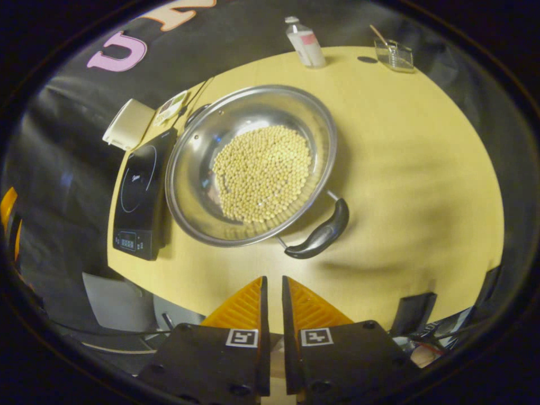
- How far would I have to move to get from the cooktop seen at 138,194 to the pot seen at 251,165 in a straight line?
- I get 29.8 cm.
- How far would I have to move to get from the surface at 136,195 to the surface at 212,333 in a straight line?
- I get 43.5 cm.
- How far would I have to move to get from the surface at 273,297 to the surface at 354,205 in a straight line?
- I get 18.2 cm.
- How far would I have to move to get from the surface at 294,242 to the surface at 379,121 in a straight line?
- I get 25.3 cm.
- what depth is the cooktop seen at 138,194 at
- Looks like 35.2 cm.
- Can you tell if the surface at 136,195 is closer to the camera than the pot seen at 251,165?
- no
